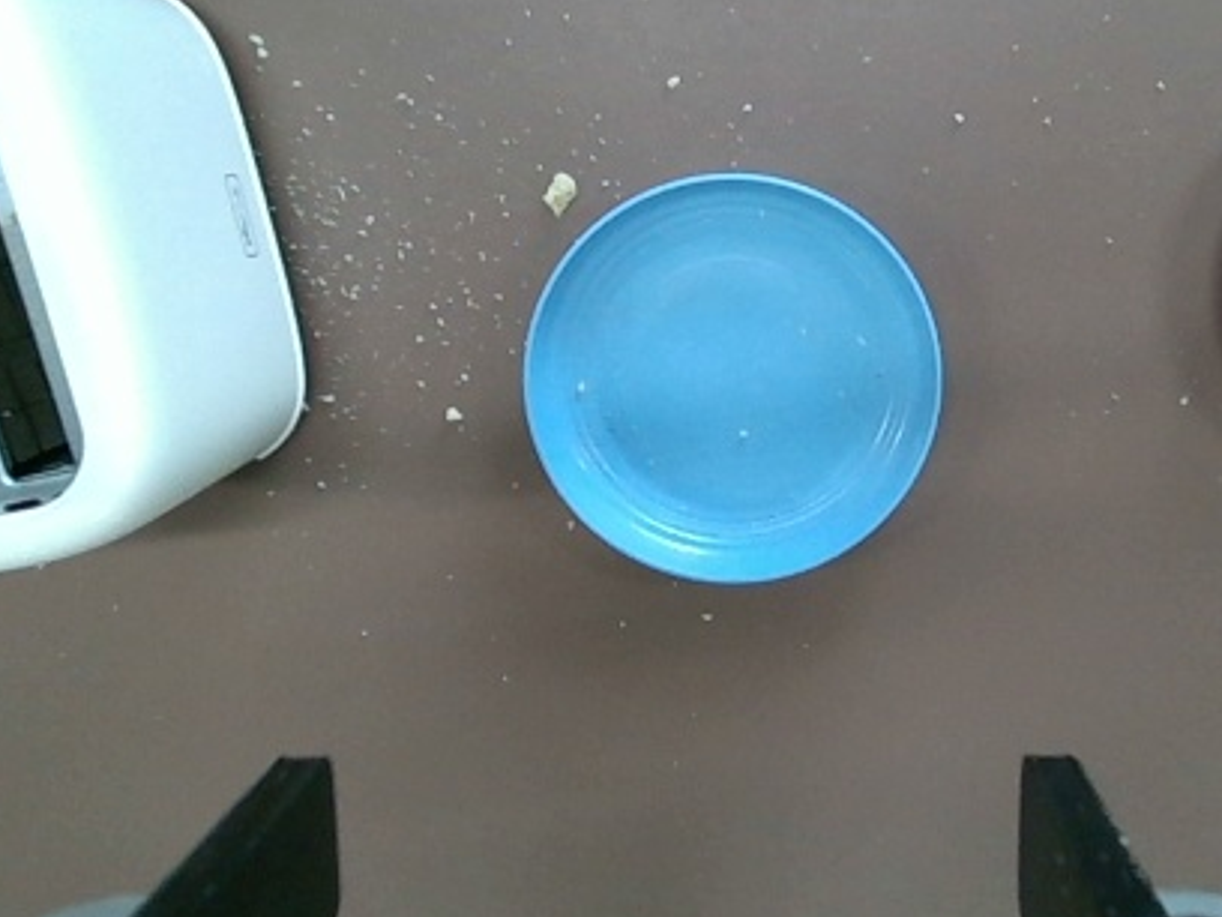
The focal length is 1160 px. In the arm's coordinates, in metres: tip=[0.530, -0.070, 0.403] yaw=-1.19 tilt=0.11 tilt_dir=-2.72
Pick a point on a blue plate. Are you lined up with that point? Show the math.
Blue plate: pixel (735, 337)
Spot straight below the gripper: (729, 306)
Error right in the image ≈ 0.003 m
Error up in the image ≈ -0.015 m
Image right, in the arm's axes = (cos(yaw), sin(yaw)) = (cos(-1.19), sin(-1.19)) = (0.372, -0.928)
Image up, in the arm's axes = (-sin(yaw), cos(yaw)) = (0.928, 0.372)
Move = error right × image right + error up × image up = 0.003 × (0.372, -0.928) + (-0.015) × (0.928, 0.372) = (-0.013, -0.008) m
Target = tip + move = (0.530, -0.070) + (-0.013, -0.008) = (0.517, -0.078) m
Length of the move = √((-0.013)² + (-0.008)²) = 0.015 m
Lined up (within 0.02 m)? 0.015 < 0.02, so yes
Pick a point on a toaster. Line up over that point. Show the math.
Toaster: pixel (37, 127)
Spot straight below the gripper: (729, 306)
Error right in the image ≈ -0.231 m
Error up in the image ≈ 0.093 m
Image right, in the arm's axes = (cos(yaw), sin(yaw)) = (cos(-1.19), sin(-1.19)) = (0.372, -0.928)
Image up, in the arm's axes = (-sin(yaw), cos(yaw)) = (0.928, 0.372)
Move = error right × image right + error up × image up = -0.231 × (0.372, -0.928) + 0.093 × (0.928, 0.372) = (0.000, 0.249) m
Target = tip + move = (0.530, -0.070) + (0.000, 0.249) = (0.530, 0.179) m
Length of the move = √(0.000² + 0.249²) = 0.249 m
Lined up to begin with (within 0.02 m)? 0.249 ≥ 0.02, so no
